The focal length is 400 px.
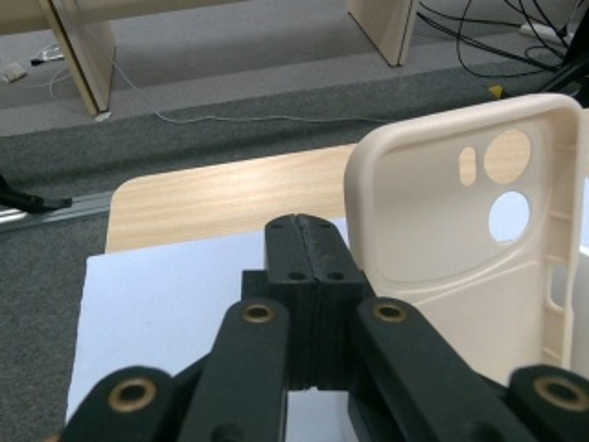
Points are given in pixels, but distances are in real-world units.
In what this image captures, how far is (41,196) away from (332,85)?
1056 mm

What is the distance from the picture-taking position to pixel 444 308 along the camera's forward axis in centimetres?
13.6

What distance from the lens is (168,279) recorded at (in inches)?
9.75

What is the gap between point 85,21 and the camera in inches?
45.88

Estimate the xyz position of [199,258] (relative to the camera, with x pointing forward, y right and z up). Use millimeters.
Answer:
(259, -63, -25)

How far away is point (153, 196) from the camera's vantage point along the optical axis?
1.061ft

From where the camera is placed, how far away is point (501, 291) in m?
0.149

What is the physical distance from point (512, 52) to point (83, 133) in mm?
1634

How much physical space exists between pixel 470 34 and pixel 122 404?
6.463 ft

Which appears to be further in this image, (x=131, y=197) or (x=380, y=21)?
(x=380, y=21)

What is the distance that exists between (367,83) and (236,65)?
0.523 m

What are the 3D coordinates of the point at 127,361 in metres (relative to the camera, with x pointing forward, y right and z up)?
(0.212, -0.091, -0.077)

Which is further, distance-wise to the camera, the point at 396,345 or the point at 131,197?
the point at 131,197

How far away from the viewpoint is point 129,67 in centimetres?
159.5

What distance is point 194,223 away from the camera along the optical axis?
304 millimetres

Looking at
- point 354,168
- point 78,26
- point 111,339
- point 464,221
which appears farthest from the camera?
point 78,26

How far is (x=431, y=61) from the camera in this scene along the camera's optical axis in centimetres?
158.4
